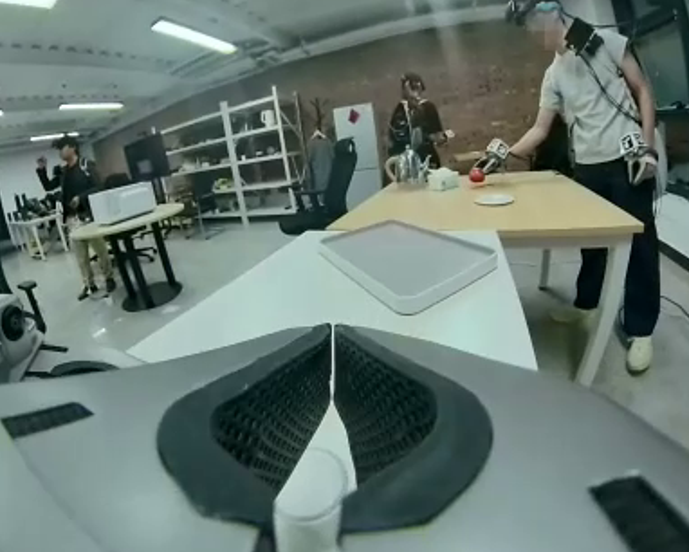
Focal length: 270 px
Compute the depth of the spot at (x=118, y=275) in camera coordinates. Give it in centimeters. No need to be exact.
Its depth is about 282 centimeters.

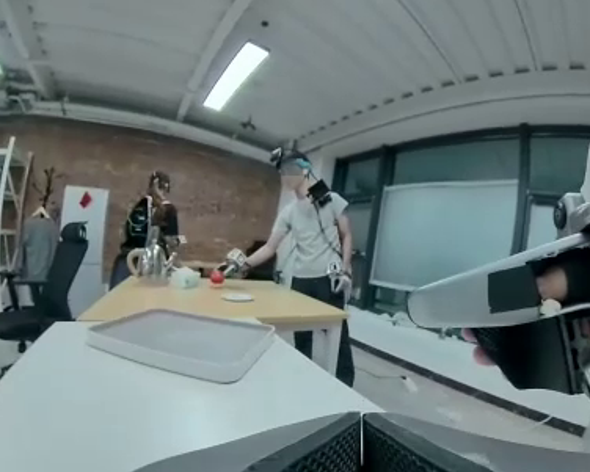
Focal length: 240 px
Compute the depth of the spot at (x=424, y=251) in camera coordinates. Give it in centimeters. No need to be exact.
Its depth is about 233 centimeters.

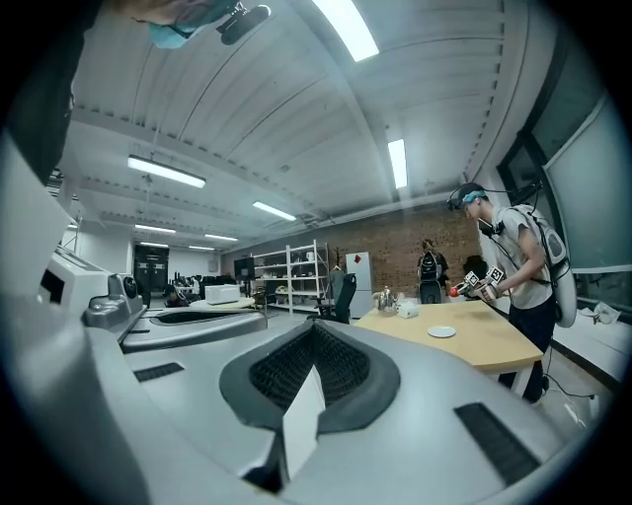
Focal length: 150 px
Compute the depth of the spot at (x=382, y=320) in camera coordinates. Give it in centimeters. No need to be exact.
Its depth is about 101 centimeters.

